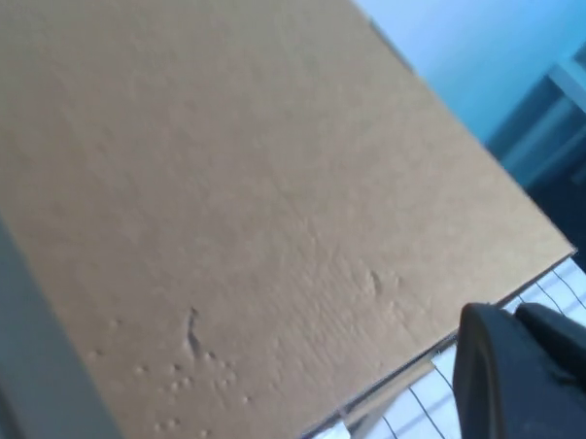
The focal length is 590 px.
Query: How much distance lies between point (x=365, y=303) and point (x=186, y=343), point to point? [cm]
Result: 7.8 centimeters.
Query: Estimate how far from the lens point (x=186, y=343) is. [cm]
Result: 22.0 centimeters.
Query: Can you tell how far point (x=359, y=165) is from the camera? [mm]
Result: 291 millimeters.
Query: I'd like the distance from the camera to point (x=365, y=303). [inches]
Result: 9.9 inches.
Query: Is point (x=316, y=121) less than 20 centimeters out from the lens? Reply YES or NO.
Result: NO.
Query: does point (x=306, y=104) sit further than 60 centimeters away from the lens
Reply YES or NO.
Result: NO.
